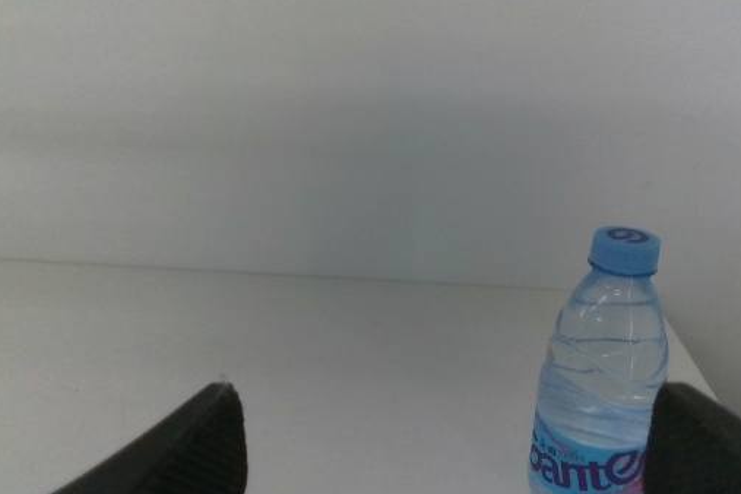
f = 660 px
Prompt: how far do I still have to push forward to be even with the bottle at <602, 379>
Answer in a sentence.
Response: Looking down the gripper's axis, the fingertips are behind the bottle at <602, 379> by 185 millimetres.

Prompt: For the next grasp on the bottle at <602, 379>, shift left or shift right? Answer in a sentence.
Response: To center on the bottle at <602, 379>, the arm must translate right.

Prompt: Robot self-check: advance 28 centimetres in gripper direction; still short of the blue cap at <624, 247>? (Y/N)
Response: N

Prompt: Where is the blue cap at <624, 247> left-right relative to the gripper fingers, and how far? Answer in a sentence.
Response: Measured sideways from the fingers, the position of the blue cap at <624, 247> is 92 millimetres right.

